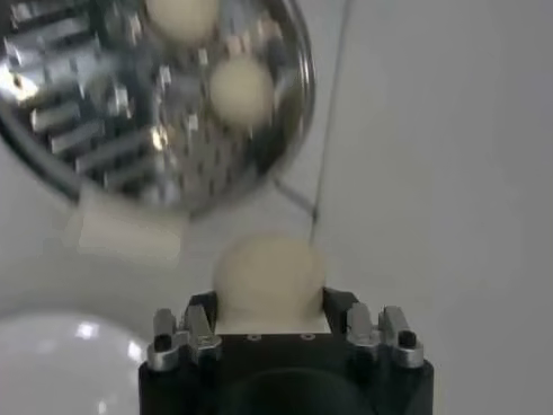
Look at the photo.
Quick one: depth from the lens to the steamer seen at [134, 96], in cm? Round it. Approx. 35 cm.
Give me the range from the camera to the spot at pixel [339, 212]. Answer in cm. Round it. Approx. 62 cm.
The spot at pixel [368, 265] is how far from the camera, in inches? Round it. Approx. 23 in.
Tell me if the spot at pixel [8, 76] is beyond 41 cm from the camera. No.
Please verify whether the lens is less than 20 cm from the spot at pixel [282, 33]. No.
